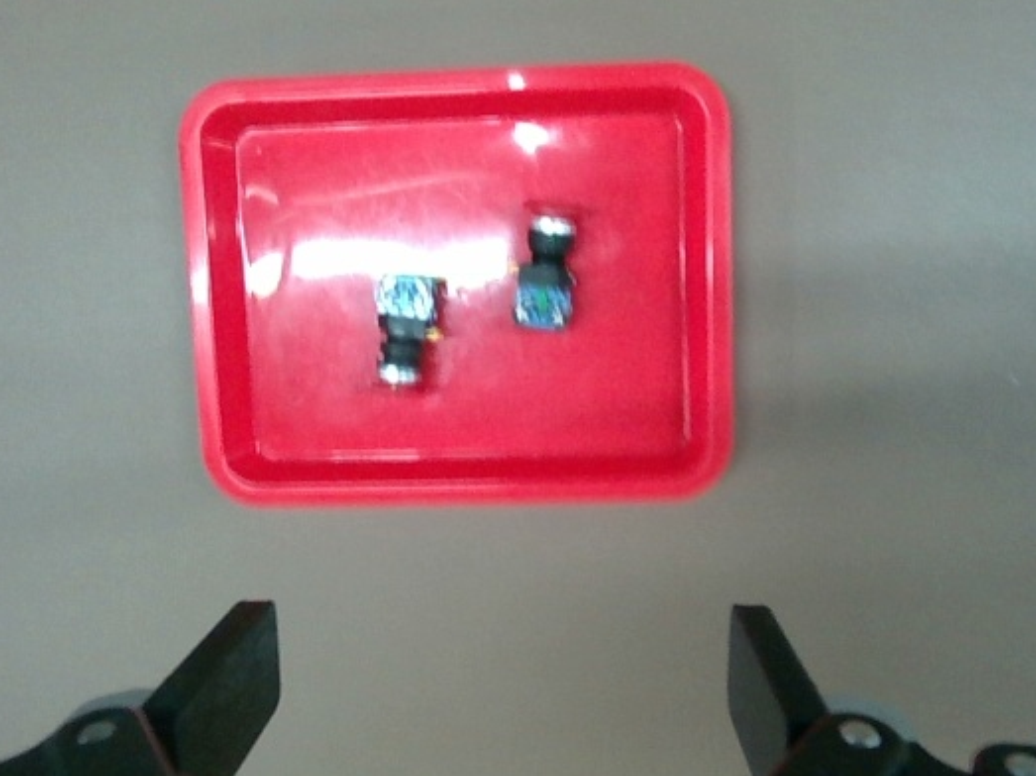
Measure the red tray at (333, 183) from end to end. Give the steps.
Physical size ≈ 33.3 cm
Edges: (191, 289), (730, 279)
Apparent size = sqrt((730 - 191)^2 + (289 - 279)^2) = 539 px
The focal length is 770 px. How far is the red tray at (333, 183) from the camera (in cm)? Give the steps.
Distance = focal length * physical size / apparent size = 770 * 33.3 / 539 = 47.6 cm
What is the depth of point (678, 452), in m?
0.501
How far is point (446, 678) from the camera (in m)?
0.528
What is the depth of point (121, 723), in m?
0.106
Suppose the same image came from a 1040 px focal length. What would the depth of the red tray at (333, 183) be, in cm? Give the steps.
Distance = focal length * physical size / apparent size = 1040 * 33.3 / 539 = 64.3 cm
